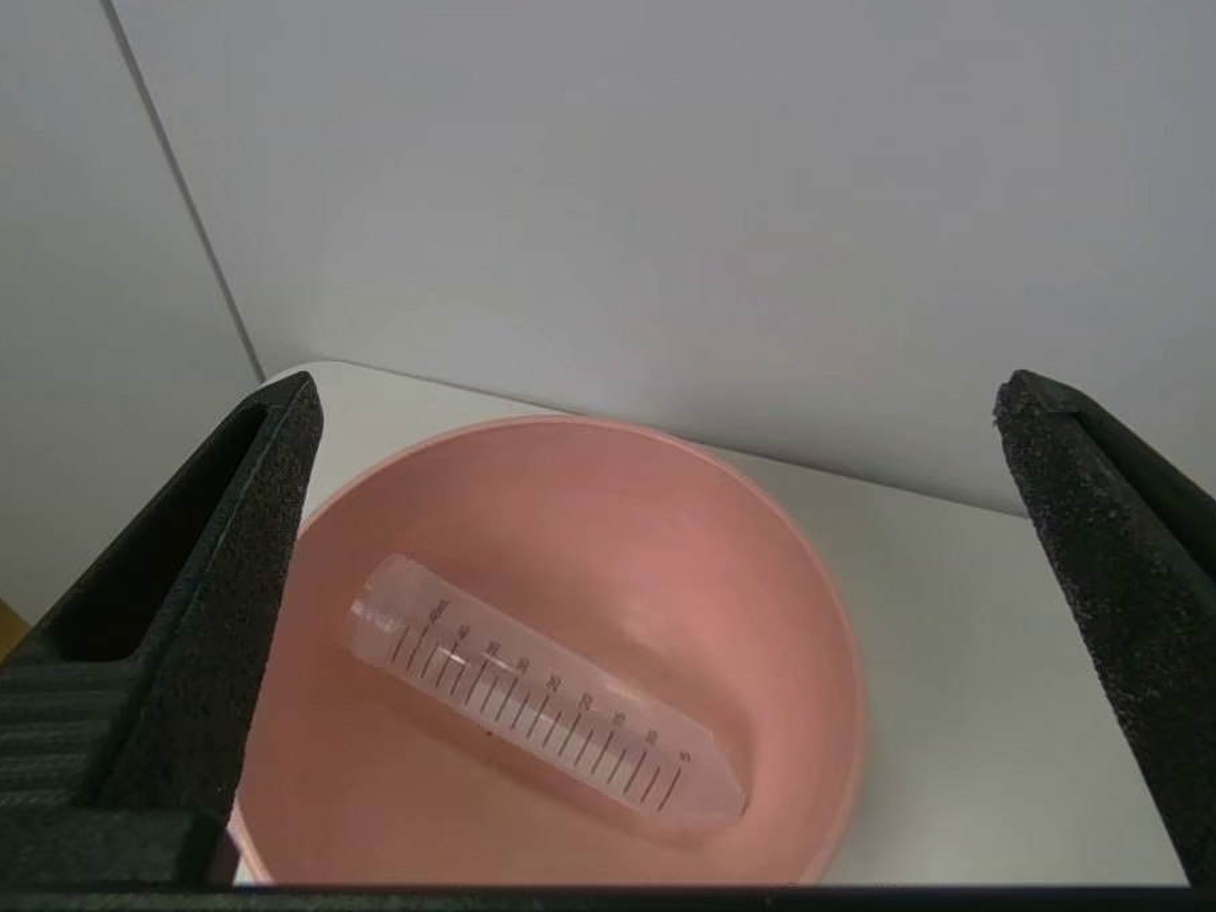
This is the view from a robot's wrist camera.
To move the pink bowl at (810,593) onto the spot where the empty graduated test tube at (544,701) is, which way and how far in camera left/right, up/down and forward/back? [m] 0.071 to the left, then 0.030 down, then 0.006 forward
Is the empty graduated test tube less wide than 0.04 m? yep
